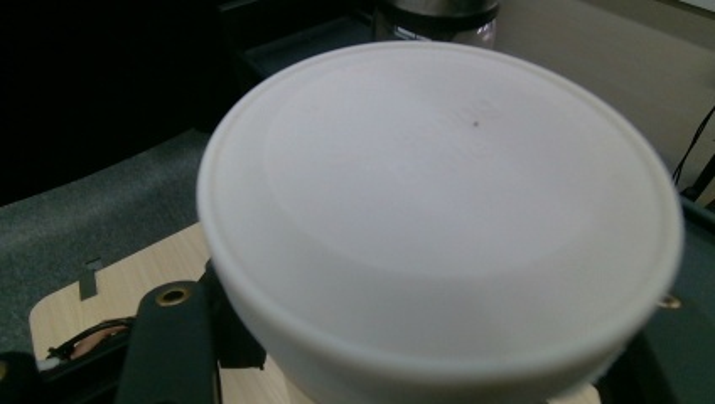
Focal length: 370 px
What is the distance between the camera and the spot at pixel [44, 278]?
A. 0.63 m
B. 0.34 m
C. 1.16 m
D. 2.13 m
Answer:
C
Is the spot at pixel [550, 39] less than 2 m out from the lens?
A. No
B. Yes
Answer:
B
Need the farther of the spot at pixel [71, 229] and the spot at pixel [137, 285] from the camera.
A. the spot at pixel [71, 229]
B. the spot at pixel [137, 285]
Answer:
A
